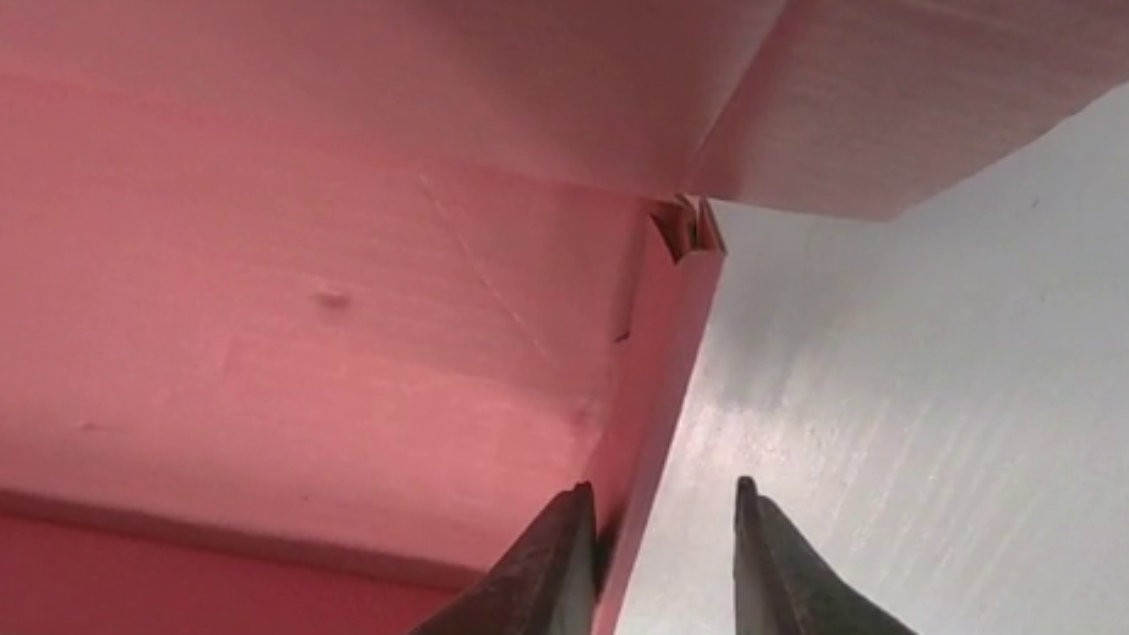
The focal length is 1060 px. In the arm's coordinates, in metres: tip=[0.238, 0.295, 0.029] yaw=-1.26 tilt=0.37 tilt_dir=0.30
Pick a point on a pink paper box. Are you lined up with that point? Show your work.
Pink paper box: at (186, 157)
Spot straight below the gripper: (662, 430)
Error right in the image ≈ -0.063 m
Error up in the image ≈ 0.046 m
Image right, in the arm's axes = (cos(yaw), sin(yaw)) = (cos(-1.26), sin(-1.26)) = (0.306, -0.952)
Image up, in the arm's axes = (-sin(yaw), cos(yaw)) = (0.952, 0.306)
Move = error right × image right + error up × image up = -0.063 × (0.306, -0.952) + 0.046 × (0.952, 0.306) = (0.025, 0.074) m
Goal = tip + move = (0.238, 0.295) + (0.025, 0.074) = (0.263, 0.369) m
Length of the move = √(0.025² + 0.074²) = 0.078 m
Lined up (within 0.02 m)? 0.078 ≥ 0.02, so no
